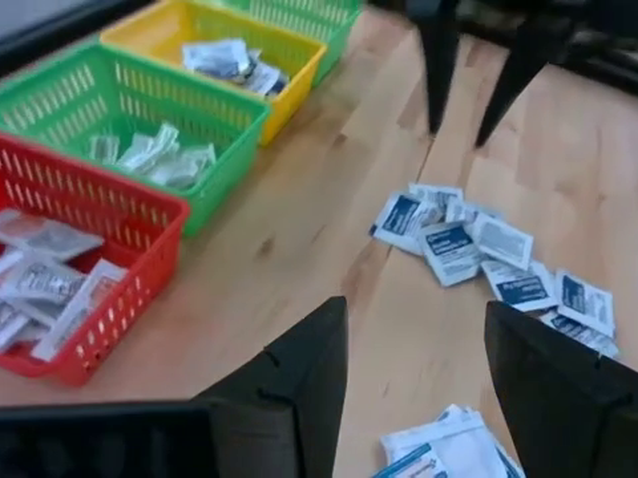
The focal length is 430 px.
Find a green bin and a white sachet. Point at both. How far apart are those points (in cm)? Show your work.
Green bin: at (96, 92), depth ≈ 33.5 cm
White sachet: at (584, 299), depth ≈ 33.7 cm
Difference in the image plane ≈ 41.7 cm
Depth difference = 33.7 − 33.5 = 0.2 cm
Distance = √(difference in the image plane² + depth difference²) = √(41.7² + 0.2²) = 41.7 cm
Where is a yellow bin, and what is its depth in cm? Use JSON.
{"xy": [173, 24], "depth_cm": 39.9}
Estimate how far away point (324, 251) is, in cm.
31.8
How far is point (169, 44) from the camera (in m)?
0.40
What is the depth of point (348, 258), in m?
0.32
